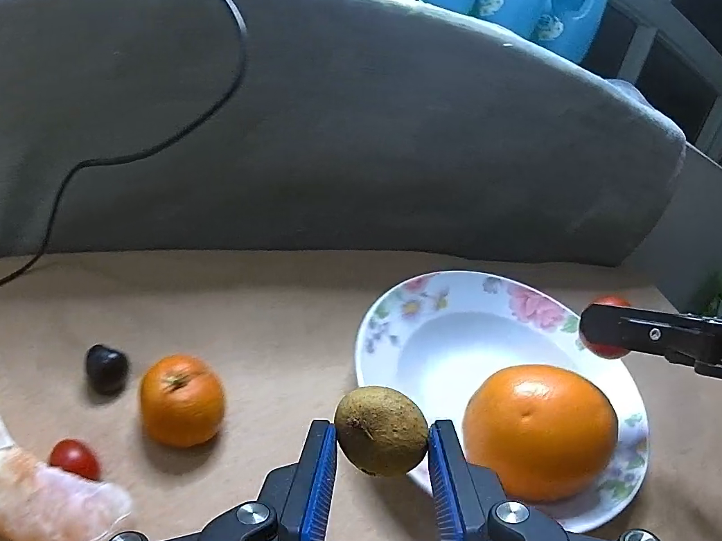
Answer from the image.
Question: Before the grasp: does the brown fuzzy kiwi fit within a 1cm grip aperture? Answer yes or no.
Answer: No.

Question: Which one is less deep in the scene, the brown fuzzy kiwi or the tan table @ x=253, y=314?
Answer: brown fuzzy kiwi

